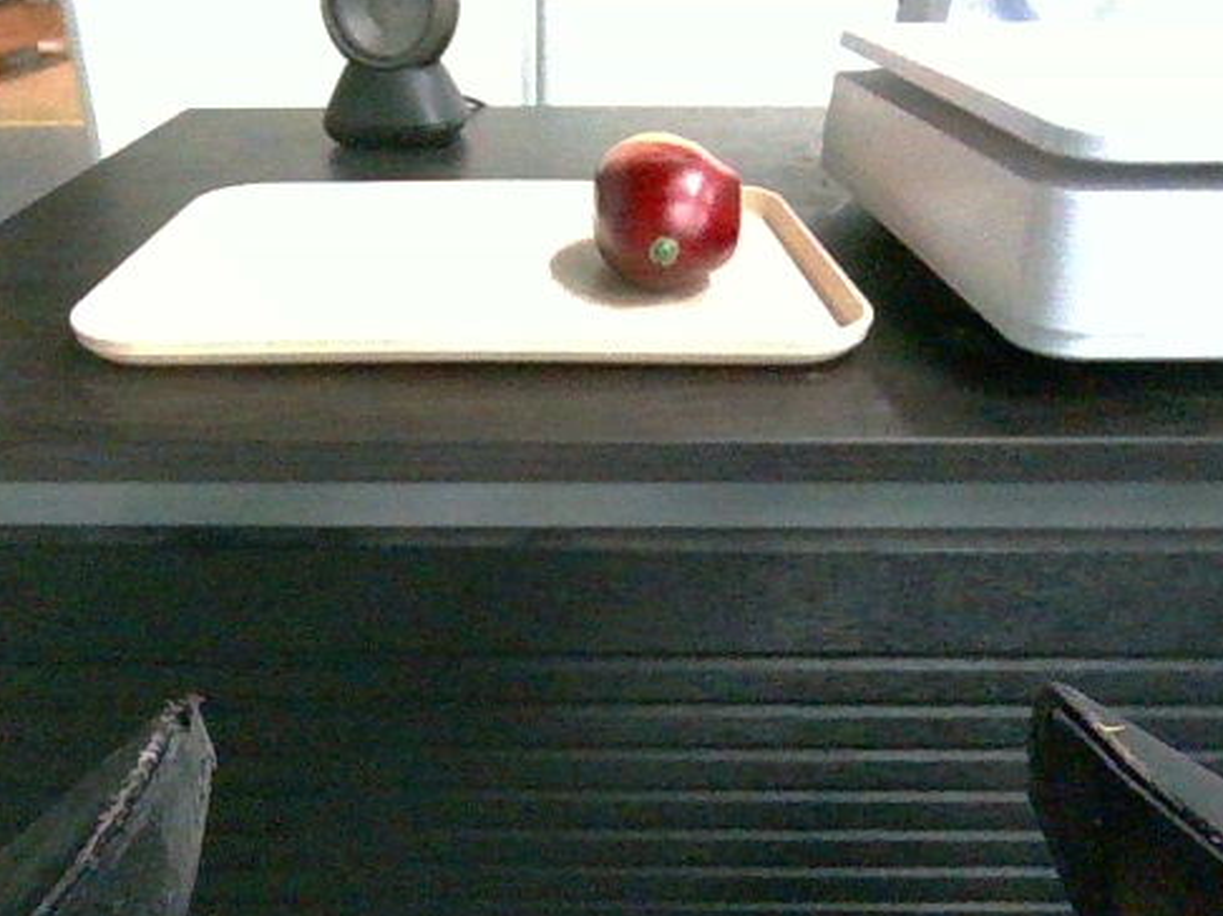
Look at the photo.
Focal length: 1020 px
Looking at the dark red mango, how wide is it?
approximately 2.3 inches
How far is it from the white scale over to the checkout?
approximately 10.5 inches
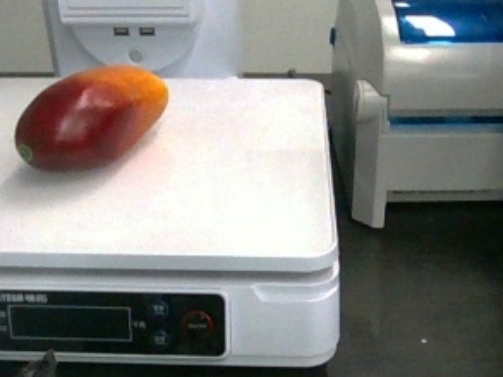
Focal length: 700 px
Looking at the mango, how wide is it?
approximately 2.4 inches
